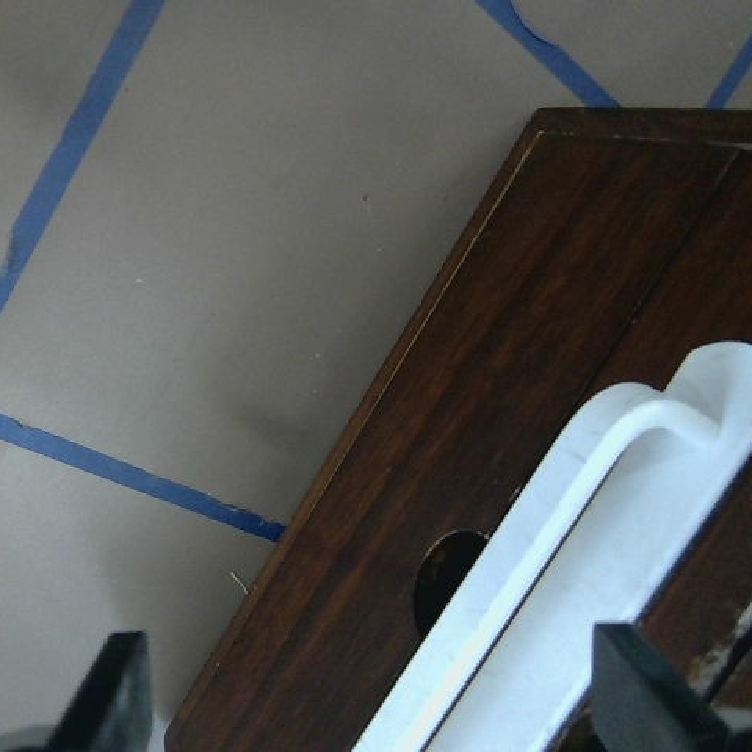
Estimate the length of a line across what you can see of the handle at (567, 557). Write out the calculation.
Actual span: about 4.1 cm
Edge pixels: (506, 515), (644, 610)
Span in pixels = sqrt((644 - 506)^2 + (610 - 515)^2) = 168 px
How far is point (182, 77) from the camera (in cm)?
26.5
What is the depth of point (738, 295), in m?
0.194
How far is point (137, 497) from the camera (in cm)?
31.7
